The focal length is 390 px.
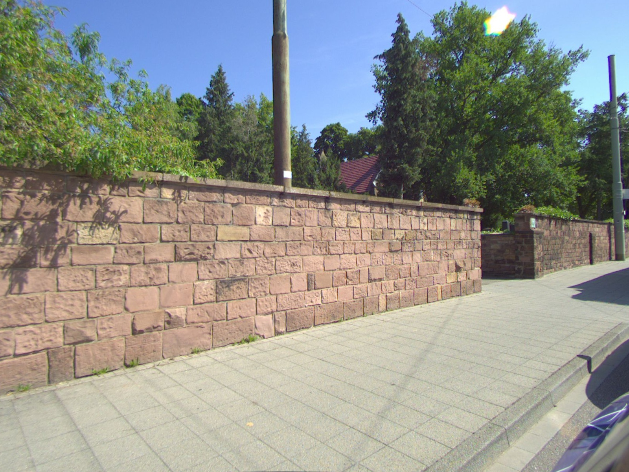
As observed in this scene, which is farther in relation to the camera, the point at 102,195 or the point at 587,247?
the point at 587,247

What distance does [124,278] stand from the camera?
383 centimetres

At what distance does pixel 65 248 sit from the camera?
3459 millimetres

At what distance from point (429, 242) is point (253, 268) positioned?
4.34 metres

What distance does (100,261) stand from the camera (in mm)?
3630

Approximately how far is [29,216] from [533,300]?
349 inches

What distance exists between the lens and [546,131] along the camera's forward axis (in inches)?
1177

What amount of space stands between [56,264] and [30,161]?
900 mm

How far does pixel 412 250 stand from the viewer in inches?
298

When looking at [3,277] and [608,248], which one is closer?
[3,277]

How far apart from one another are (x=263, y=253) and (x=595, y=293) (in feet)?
29.3

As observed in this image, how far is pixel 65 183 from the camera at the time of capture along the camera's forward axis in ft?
11.4

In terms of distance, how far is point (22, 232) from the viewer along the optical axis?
322 cm

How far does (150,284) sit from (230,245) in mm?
1070

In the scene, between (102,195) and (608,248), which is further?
(608,248)

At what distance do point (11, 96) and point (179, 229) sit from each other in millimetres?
1889

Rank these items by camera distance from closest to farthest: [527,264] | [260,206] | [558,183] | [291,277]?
[260,206] → [291,277] → [527,264] → [558,183]

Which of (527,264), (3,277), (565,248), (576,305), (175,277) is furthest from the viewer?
(565,248)

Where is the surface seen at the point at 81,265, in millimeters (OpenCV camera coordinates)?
(-2203, 267, 3545)

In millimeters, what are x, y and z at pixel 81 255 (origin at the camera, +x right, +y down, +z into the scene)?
(-2198, 178, 3541)

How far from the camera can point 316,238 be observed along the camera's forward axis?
18.9 feet

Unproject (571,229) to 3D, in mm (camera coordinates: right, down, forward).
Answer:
(10087, -253, 16203)

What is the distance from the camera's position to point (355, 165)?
53.0 meters
